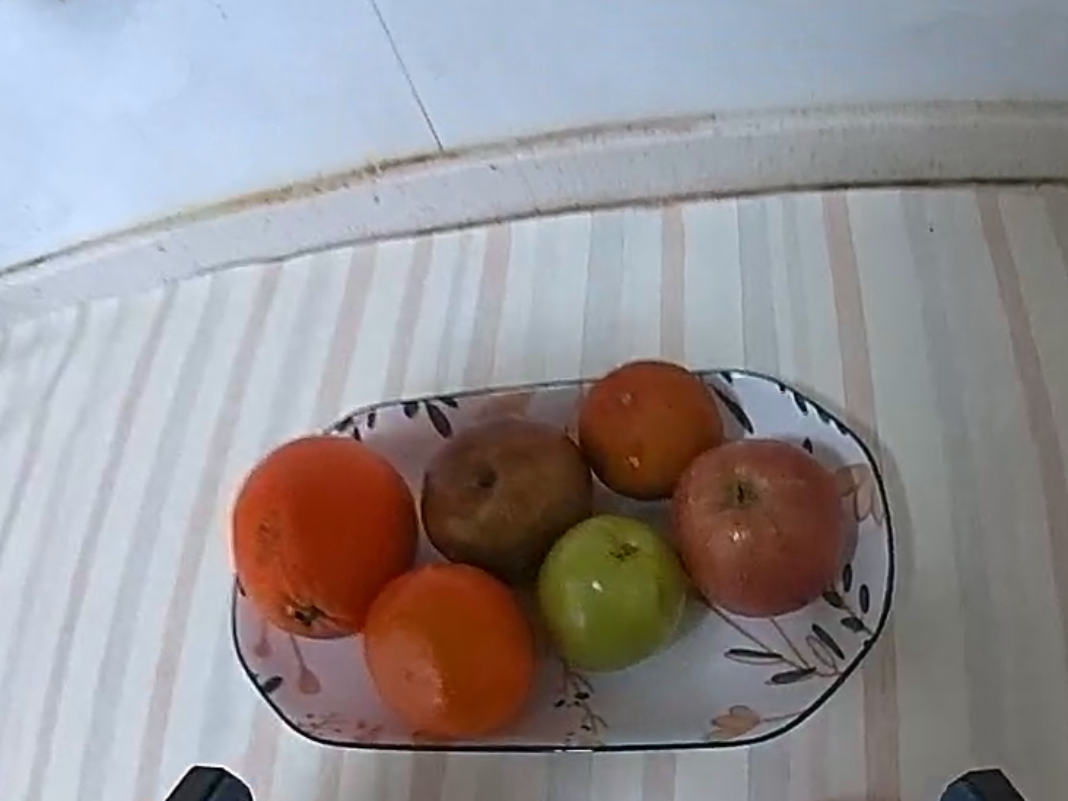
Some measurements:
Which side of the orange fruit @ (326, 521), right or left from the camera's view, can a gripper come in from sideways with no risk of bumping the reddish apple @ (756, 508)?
Left

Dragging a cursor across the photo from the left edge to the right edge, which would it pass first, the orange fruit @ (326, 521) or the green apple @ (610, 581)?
The orange fruit

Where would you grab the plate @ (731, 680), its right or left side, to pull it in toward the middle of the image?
Left

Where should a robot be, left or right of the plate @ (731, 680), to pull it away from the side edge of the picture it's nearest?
Left

